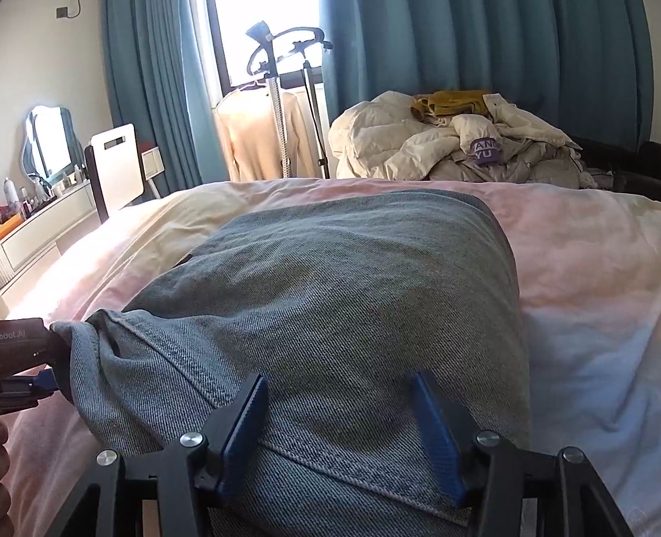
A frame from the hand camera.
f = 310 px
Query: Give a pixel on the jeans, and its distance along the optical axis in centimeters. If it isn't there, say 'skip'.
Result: <329, 302>, 14 cm
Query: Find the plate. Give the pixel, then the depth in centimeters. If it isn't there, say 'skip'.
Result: skip
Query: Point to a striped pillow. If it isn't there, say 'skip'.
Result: skip
